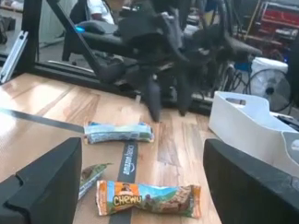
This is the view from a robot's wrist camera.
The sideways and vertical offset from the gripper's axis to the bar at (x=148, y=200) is 0.03m to the right and 0.18m down.
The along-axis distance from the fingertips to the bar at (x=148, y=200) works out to 0.19m.
